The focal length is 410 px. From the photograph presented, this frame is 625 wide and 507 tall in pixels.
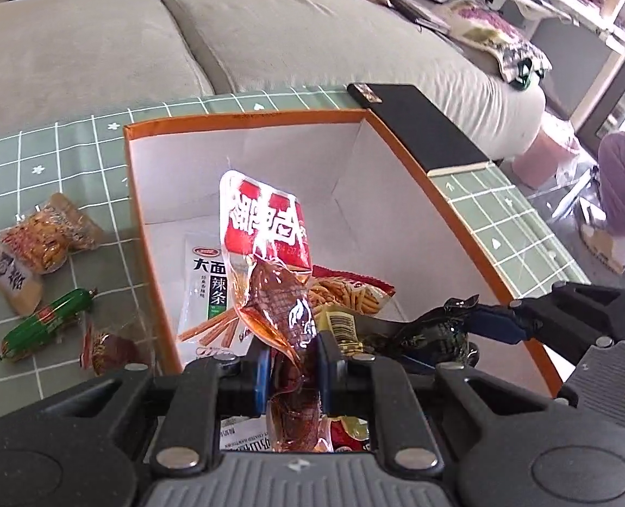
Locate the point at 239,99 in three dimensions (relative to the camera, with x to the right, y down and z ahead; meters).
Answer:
(-0.097, -0.207, 0.511)

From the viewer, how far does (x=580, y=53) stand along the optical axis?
170.2 cm

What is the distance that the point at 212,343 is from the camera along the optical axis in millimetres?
283

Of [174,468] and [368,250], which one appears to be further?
[368,250]

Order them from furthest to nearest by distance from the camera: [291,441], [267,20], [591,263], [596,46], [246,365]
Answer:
[596,46] → [591,263] → [267,20] → [291,441] → [246,365]

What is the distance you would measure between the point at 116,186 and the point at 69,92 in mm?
215

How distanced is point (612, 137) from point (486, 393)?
165.5 centimetres

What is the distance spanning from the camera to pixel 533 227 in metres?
0.518

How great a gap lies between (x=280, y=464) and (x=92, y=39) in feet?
2.265

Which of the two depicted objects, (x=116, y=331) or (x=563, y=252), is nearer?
(x=116, y=331)

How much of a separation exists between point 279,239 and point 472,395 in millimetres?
100

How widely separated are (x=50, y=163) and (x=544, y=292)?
59.1cm

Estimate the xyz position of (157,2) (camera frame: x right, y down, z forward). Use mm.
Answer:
(-313, -511, 668)

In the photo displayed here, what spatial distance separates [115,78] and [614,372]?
24.01 inches

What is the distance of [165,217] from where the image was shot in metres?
0.346

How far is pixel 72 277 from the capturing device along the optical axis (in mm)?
297

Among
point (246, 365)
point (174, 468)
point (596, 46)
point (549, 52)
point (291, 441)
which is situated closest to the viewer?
point (174, 468)

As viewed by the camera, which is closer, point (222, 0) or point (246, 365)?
point (246, 365)

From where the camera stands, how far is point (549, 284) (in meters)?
0.454

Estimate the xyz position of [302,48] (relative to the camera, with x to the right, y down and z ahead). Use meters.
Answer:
(-0.016, -0.363, 0.654)

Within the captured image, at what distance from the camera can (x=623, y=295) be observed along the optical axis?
0.493ft

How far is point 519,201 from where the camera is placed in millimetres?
545

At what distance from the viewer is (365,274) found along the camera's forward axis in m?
0.383
